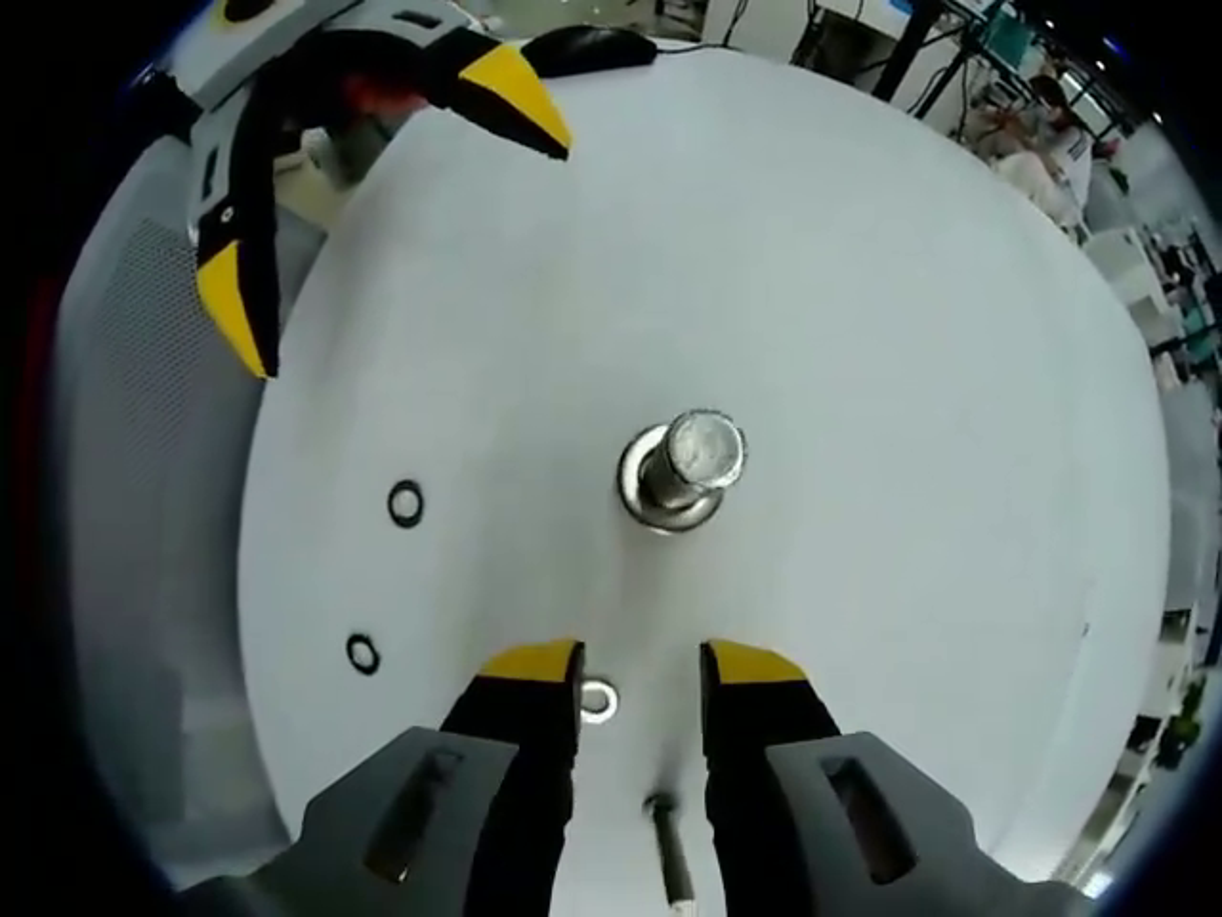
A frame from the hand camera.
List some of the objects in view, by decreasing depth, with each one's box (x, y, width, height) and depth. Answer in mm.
- silver metal washer: [580, 678, 39, 46]; 135 mm
- silver metal bolt: [619, 409, 128, 122]; 82 mm

